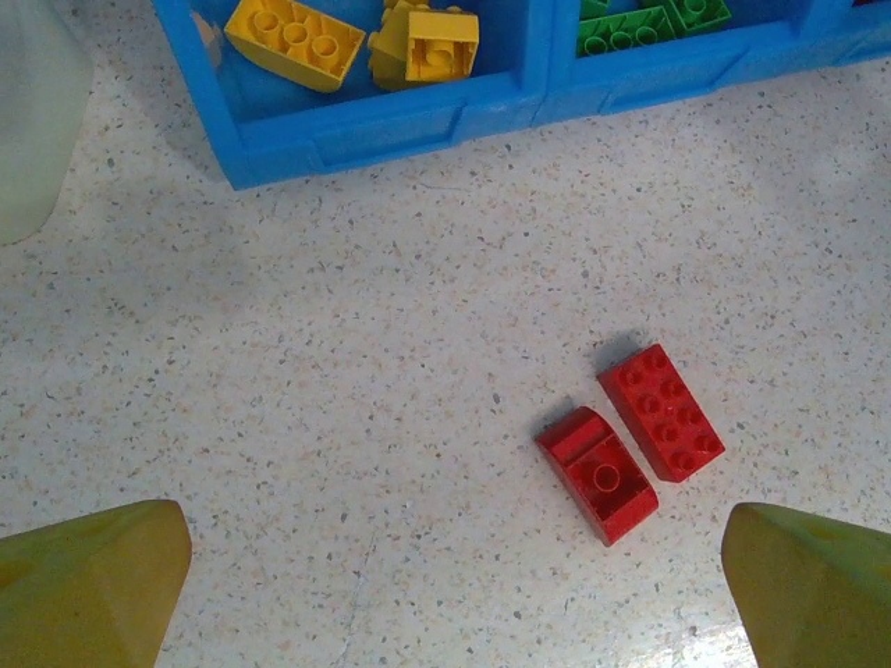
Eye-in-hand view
How far do the fingertips need to slide left or right to match up with the yellow brick near [283, 35], in m? Return JSON. Positive means right. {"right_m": -0.088}
How much further along its pointing direction must the tool tip go to reach the level of the yellow brick near [283, 35], in m? Return JSON. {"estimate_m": 0.243}
